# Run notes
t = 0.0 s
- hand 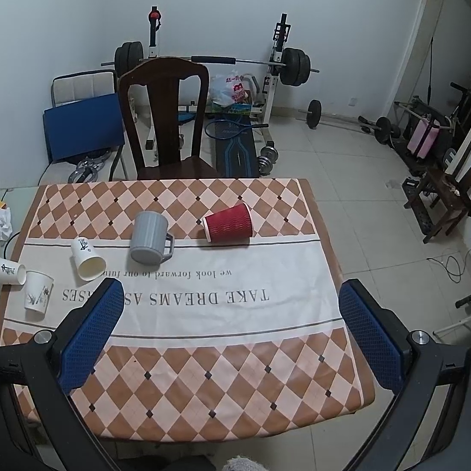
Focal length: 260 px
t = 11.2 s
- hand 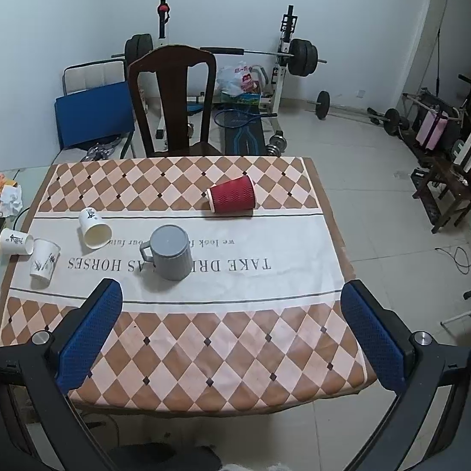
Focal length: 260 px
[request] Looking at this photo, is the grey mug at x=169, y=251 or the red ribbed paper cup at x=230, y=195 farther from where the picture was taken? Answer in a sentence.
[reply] Of the grey mug at x=169, y=251 and the red ribbed paper cup at x=230, y=195, the one sitting further away is the red ribbed paper cup.
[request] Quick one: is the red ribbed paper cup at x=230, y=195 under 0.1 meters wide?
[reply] yes
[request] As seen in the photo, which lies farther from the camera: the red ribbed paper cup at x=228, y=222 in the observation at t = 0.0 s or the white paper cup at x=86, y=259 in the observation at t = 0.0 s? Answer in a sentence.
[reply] In terms of distance to the camera, between the red ribbed paper cup at x=228, y=222 in the observation at t = 0.0 s and the white paper cup at x=86, y=259 in the observation at t = 0.0 s the larger belongs to the red ribbed paper cup.
